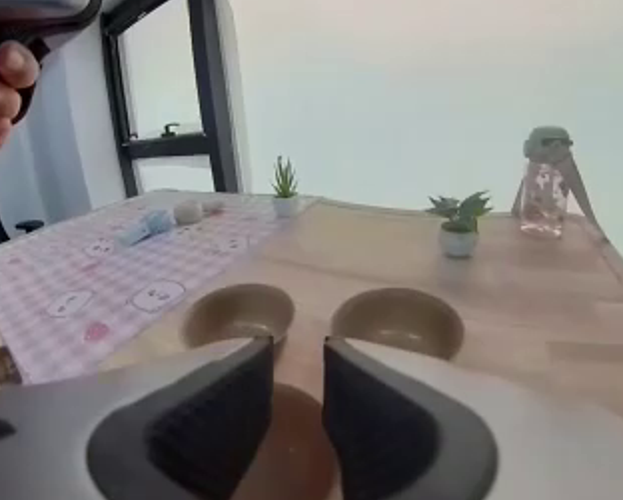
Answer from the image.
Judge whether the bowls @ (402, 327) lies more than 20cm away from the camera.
Yes.
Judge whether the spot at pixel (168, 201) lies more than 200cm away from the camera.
No.
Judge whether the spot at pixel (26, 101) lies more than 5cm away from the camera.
Yes.
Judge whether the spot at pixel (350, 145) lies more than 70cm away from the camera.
Yes.
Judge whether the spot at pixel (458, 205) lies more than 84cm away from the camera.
No.
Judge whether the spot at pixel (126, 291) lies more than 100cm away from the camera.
No.
